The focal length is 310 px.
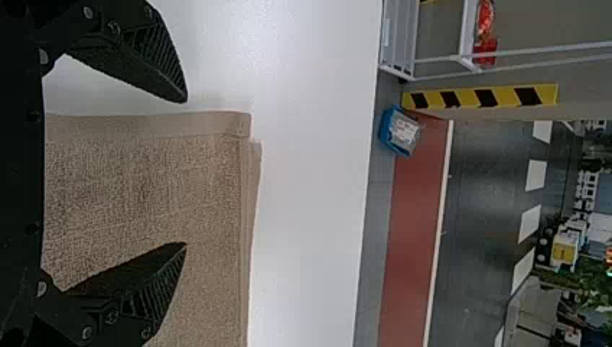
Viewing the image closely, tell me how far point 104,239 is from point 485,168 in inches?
163.11

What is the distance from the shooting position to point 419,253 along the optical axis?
8.676 ft

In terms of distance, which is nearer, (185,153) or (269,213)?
(185,153)

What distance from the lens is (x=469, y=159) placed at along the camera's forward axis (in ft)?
10.662

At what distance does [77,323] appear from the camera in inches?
4.26

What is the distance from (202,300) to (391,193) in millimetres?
2048

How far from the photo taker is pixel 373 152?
1.927 m

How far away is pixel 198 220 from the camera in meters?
0.238

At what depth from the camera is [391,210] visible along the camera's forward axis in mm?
2219

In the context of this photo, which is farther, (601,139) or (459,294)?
(601,139)

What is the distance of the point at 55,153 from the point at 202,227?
0.105 meters

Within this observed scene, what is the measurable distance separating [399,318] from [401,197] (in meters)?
1.027

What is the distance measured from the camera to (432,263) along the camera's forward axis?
2848 mm

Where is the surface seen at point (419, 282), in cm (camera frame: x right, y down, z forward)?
(98.6, 96.2, 271.3)

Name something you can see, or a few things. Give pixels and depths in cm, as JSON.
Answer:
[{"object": "towel", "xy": [145, 188], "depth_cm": 21.0}]

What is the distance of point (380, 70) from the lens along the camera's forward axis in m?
1.830

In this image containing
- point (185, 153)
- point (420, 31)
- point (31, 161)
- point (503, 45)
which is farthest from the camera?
point (420, 31)

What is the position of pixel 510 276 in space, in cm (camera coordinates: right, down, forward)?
(350.8, 180.0, 532.4)
